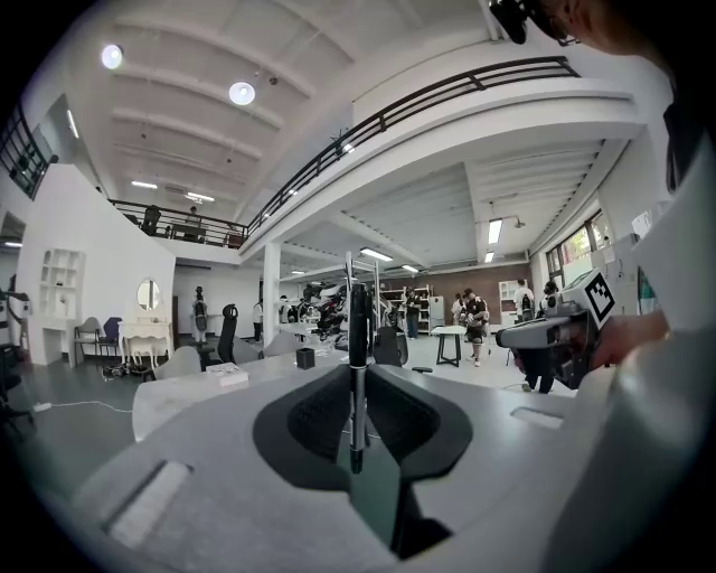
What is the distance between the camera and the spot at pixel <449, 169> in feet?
5.6 ft

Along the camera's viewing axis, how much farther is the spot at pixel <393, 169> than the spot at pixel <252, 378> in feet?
2.2 ft

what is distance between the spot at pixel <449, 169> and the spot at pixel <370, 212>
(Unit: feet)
4.7 ft

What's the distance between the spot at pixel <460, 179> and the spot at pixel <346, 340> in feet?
8.3 ft

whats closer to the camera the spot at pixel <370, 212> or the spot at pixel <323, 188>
the spot at pixel <323, 188>

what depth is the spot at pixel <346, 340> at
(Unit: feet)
5.9 ft

